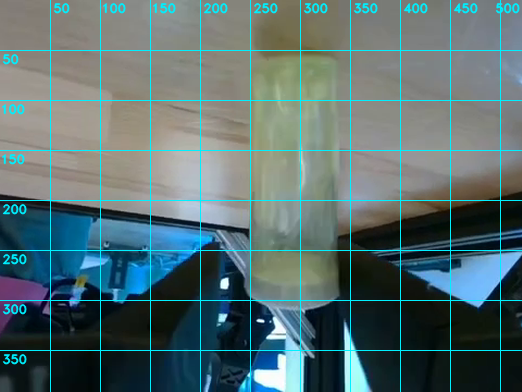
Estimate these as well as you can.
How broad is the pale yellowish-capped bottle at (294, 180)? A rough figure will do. 24 mm
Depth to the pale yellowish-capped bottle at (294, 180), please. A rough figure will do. 93 mm
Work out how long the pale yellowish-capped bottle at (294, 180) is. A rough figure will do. 66 mm
